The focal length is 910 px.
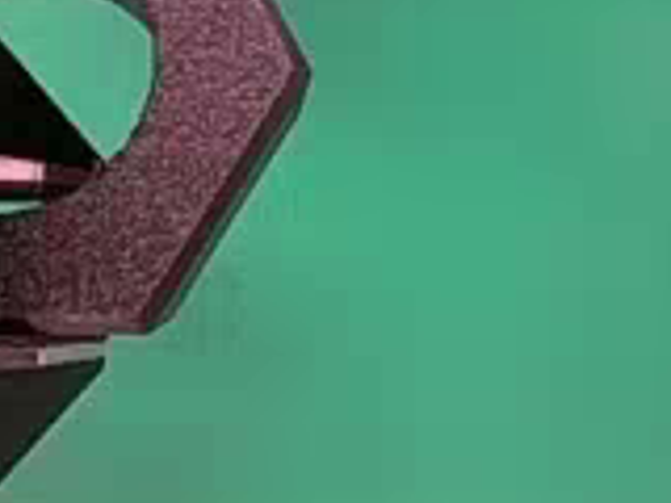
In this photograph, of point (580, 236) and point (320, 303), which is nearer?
point (320, 303)

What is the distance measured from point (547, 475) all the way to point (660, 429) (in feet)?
0.24

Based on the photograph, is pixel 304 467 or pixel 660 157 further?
pixel 660 157

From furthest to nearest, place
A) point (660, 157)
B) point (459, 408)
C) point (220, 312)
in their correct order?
point (660, 157) > point (459, 408) > point (220, 312)

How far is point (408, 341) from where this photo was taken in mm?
396

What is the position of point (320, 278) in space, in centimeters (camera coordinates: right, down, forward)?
(-0.5, 1.1, 38.0)

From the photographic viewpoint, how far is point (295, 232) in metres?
0.38

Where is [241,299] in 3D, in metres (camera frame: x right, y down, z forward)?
(-0.036, 0.019, 0.371)

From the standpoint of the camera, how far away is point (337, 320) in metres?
0.38

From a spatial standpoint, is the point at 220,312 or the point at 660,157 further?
the point at 660,157

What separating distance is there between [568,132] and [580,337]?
9.9 cm

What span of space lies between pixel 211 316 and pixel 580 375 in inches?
7.17

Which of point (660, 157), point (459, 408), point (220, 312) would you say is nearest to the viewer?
point (220, 312)

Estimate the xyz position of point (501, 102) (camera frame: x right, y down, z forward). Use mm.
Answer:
(75, -67, 403)

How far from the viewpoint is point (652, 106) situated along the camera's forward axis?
0.43m

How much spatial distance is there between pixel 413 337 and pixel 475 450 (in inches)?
2.52

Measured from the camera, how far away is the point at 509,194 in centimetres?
40.8

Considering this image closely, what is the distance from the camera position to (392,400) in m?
0.40

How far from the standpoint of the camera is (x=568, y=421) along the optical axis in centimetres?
43.0

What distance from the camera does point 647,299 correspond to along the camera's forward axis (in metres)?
0.44

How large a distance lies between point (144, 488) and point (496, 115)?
21.5 centimetres

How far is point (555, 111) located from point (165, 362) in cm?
20.5

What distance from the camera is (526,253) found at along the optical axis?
414 mm
